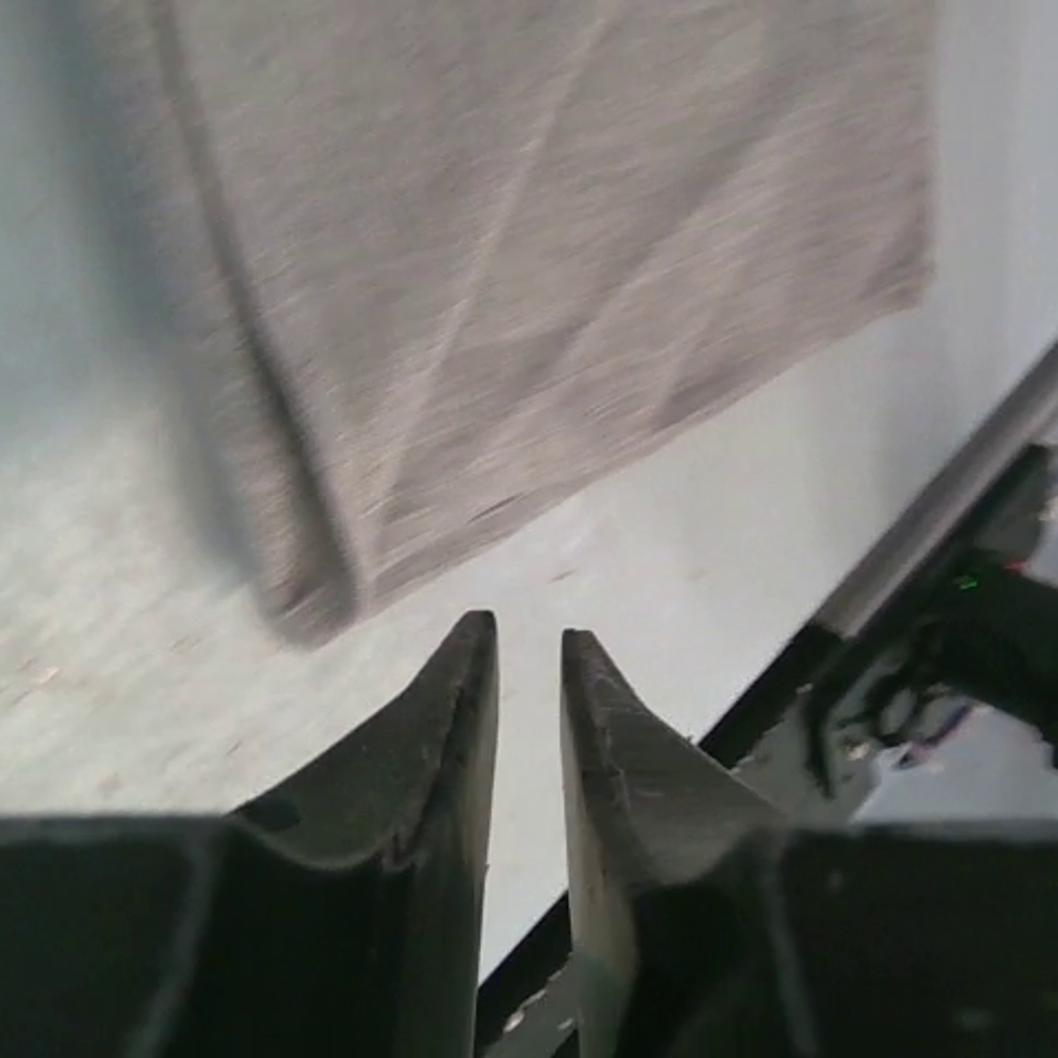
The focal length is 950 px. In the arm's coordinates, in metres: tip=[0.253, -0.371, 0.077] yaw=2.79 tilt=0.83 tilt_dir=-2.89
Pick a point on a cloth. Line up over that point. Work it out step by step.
Cloth: pixel (532, 214)
Spot straight below the gripper: (313, 518)
Error right in the image ≈ 0.064 m
Error up in the image ≈ 0.053 m
Image right, in the arm's axes = (cos(yaw), sin(yaw)) = (cos(2.79), sin(2.79)) = (-0.939, 0.344)
Image up, in the arm's axes = (-sin(yaw), cos(yaw)) = (-0.344, -0.939)
Move = error right × image right + error up × image up = 0.064 × (-0.939, 0.344) + 0.053 × (-0.344, -0.939) = (-0.078, -0.028) m
New position = tip + move = (0.253, -0.371) + (-0.078, -0.028) = (0.175, -0.399) m
Distance to move = √((-0.078)² + (-0.028)²) = 0.083 m
Lined up already (within 0.02 m)? 0.083 ≥ 0.02, so no
